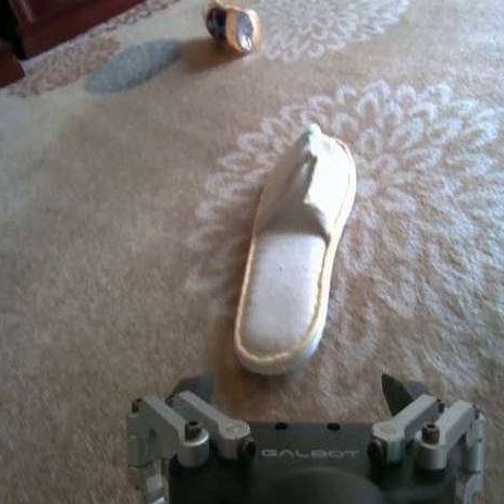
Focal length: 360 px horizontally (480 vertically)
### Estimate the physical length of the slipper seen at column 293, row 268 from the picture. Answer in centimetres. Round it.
roughly 24 cm

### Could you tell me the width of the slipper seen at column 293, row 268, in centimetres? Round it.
roughly 9 cm

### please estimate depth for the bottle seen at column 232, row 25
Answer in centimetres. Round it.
roughly 73 cm

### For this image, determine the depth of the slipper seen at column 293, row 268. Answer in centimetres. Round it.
roughly 33 cm

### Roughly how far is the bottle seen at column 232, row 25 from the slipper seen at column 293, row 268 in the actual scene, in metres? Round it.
roughly 0.55 m

